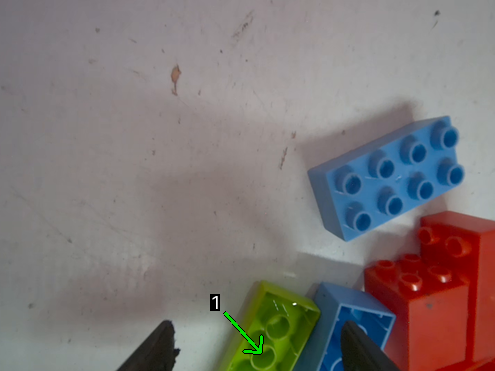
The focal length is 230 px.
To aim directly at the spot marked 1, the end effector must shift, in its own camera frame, down.
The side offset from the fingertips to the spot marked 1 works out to 0.3 centimeters right.
